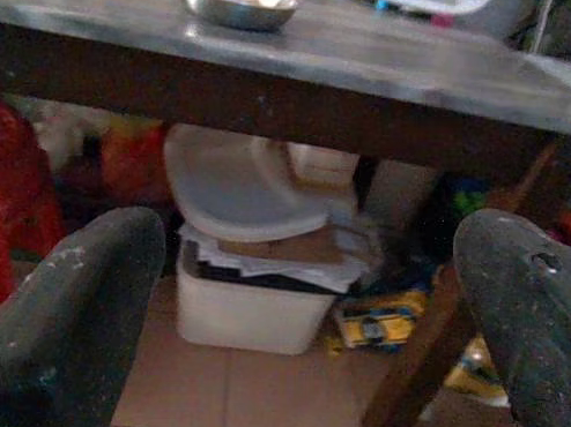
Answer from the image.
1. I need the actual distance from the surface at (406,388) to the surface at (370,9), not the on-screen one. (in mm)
602 millimetres
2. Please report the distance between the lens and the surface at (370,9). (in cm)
72.6 centimetres
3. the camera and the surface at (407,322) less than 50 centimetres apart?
no
